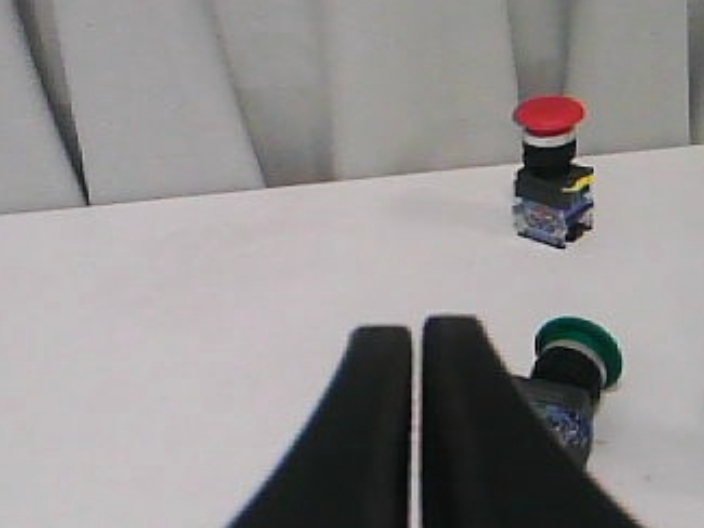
Which is closest to the camera between the green-capped switch at [568, 375] and the red button at [546, 174]? The green-capped switch
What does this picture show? A dark two-fingered gripper reaches over a white surface holding two mushroom-style push buttons, one red and one green, with pale, pleated-looking material behind.
Does the point at [622, 83] appear closer to the camera than the point at [57, 455] in this picture? No
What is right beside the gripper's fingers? The green-capped push button is next to the right finger, which partly hides it.
Not the pixel distance, the real one: how far is the green-capped switch at [568, 375] from the point at [590, 42]? 10.5 inches
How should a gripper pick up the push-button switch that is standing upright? Grip its body from the sides, without pressing the cap.
